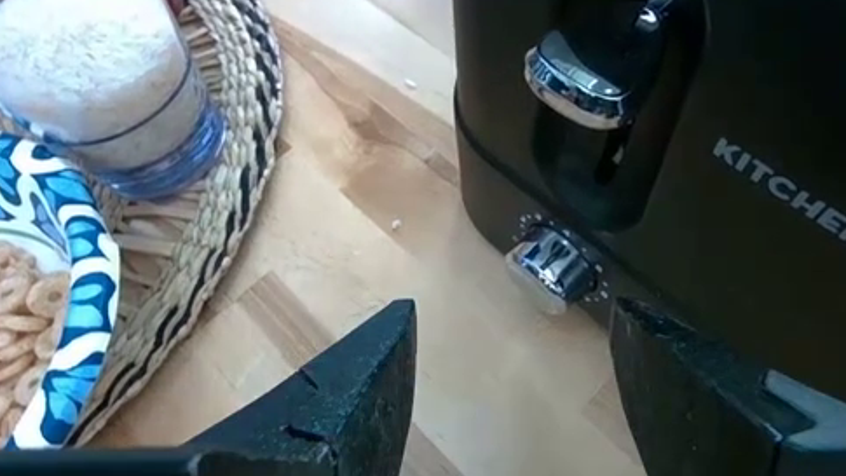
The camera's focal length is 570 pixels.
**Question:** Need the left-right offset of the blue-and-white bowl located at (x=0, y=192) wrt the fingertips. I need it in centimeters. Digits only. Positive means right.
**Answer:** -19.3

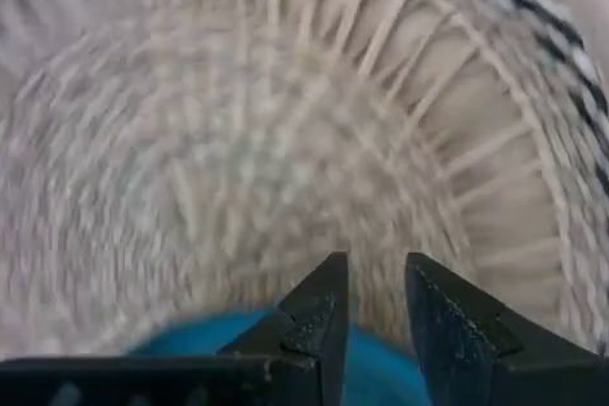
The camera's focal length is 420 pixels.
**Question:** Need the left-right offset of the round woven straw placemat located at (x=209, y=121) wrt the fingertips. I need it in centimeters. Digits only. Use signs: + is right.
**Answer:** -6.5

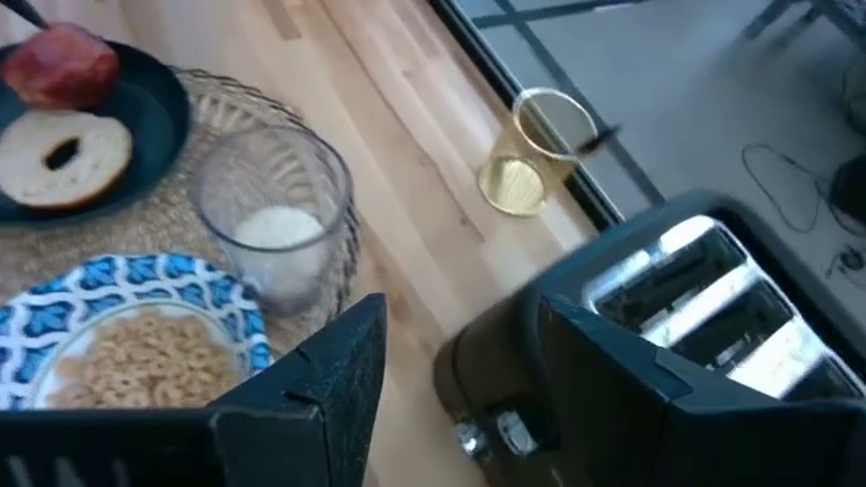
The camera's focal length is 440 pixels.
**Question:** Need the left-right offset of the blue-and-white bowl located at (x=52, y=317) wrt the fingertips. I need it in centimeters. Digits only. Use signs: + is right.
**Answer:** -26.7

